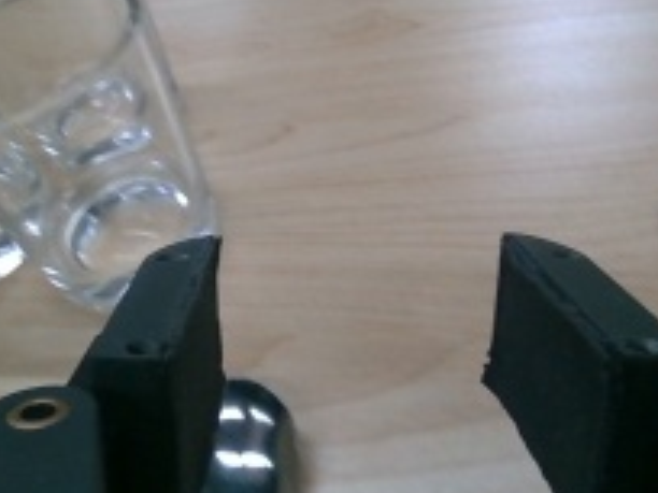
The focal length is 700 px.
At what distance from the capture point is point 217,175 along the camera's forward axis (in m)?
0.27

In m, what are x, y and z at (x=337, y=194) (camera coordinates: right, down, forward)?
(0.003, -0.018, 0.249)

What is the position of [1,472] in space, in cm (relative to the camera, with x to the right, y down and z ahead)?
(-2.9, 2.0, 6.0)

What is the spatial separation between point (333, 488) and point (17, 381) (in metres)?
0.11

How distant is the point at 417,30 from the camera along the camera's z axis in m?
0.30

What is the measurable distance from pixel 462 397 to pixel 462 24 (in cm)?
17.3

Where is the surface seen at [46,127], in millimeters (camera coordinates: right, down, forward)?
(-71, -30, 173)

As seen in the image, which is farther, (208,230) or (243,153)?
(243,153)

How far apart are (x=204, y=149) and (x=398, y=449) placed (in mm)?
149

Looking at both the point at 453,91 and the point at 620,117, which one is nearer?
the point at 620,117

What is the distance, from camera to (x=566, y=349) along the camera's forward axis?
0.08m

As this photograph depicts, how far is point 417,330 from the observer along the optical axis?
207mm

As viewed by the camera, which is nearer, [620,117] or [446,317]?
[446,317]

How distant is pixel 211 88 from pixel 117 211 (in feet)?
0.39

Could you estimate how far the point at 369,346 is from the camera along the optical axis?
0.21 m

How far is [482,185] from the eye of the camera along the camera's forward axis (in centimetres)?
23.8

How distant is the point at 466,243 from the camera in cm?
22.4

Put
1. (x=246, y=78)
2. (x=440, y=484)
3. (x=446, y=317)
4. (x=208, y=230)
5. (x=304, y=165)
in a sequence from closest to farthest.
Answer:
1. (x=440, y=484)
2. (x=446, y=317)
3. (x=208, y=230)
4. (x=304, y=165)
5. (x=246, y=78)

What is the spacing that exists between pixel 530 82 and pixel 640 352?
0.21 metres

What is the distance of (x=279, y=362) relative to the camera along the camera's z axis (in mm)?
209

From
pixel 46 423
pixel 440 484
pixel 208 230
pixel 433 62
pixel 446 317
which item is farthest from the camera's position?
pixel 433 62

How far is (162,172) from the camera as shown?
0.687ft

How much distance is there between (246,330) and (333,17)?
0.17 m
